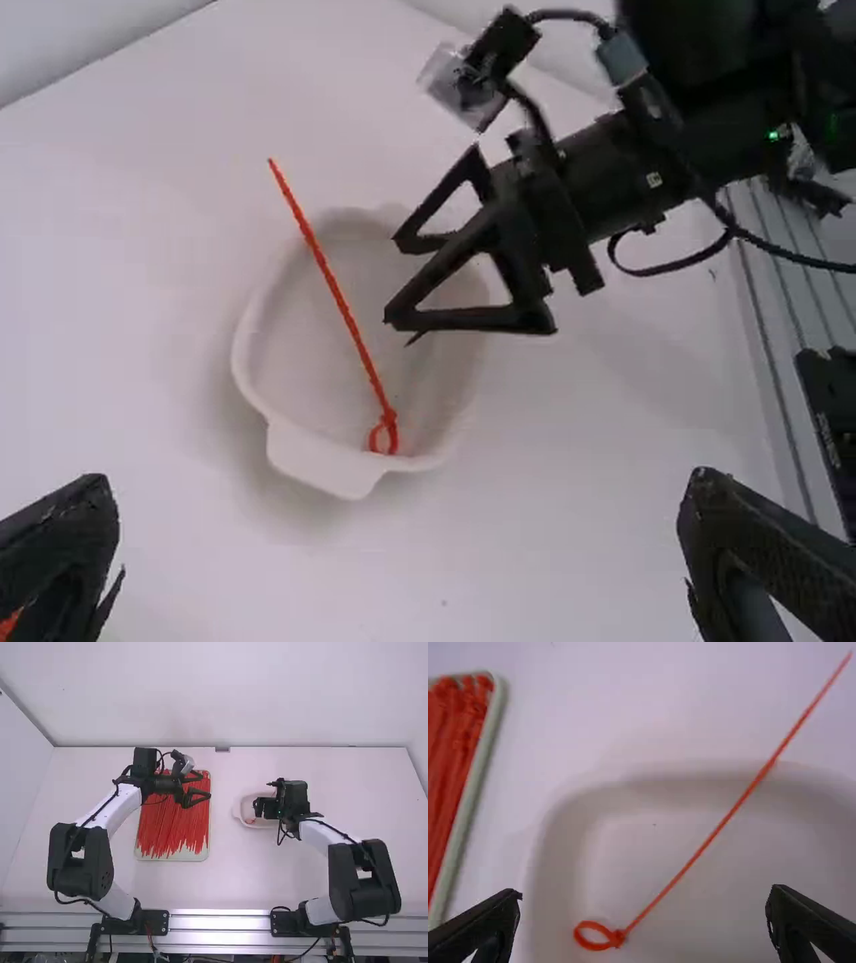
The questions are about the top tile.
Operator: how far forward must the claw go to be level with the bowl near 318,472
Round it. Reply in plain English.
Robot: Along the tool axis, the bowl near 318,472 sits beyond the tool tip by 15 centimetres.
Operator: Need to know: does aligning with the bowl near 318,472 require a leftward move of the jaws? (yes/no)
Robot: Yes.
